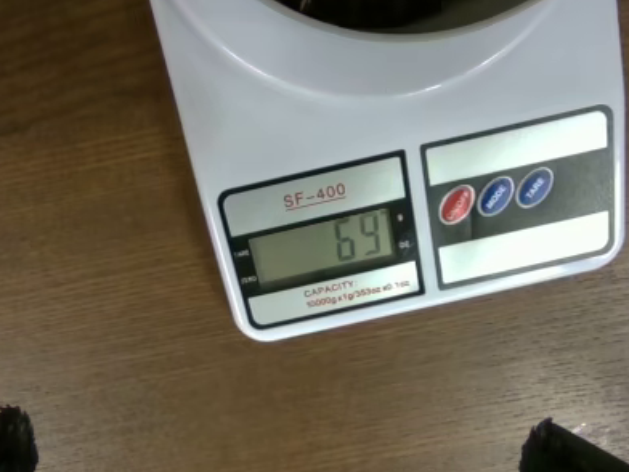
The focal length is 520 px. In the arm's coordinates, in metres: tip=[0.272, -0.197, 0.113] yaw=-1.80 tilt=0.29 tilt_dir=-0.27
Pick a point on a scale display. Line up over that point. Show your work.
Scale display: pixel (328, 251)
Going straight down, the gripper lands at: (283, 305)
Offset right in the picture ≈ 0.016 m
Offset up in the picture ≈ 0.022 m
Picture right, in the arm's axes = (cos(yaw), sin(yaw)) = (cos(-1.80), sin(-1.80)) = (-0.227, -0.974)
Picture up, in the arm's axes = (-sin(yaw), cos(yaw)) = (0.974, -0.227)
Move = offset right × picture right + offset up × picture up = 0.016 × (-0.227, -0.974) + 0.022 × (0.974, -0.227) = (0.018, -0.021) m
Target = tip + move = (0.272, -0.197) + (0.018, -0.021) = (0.290, -0.218) m
Length of the move = √(0.018² + (-0.021)²) = 0.028 m
Lined up already (within 0.02 m)? 0.028 ≥ 0.02, so no
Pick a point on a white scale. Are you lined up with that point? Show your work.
White scale: pixel (255, 69)
Going straight down, the gripper lands at: (283, 305)
Offset right in the picture ≈ -0.010 m
Offset up in the picture ≈ 0.084 m
Picture right, in the arm's axes = (cos(yaw), sin(yaw)) = (cos(-1.80), sin(-1.80)) = (-0.227, -0.974)
Picture up, in the arm's axes = (-sin(yaw), cos(yaw)) = (0.974, -0.227)
Move = offset right × picture right + offset up × picture up = -0.010 × (-0.227, -0.974) + 0.084 × (0.974, -0.227) = (0.084, -0.009) m
Target = tip + move = (0.272, -0.197) + (0.084, -0.009) = (0.356, -0.206) m
Length of the move = √(0.084² + (-0.009)²) = 0.084 m
Lined up (within 0.02 m)? 0.084 ≥ 0.02, so no
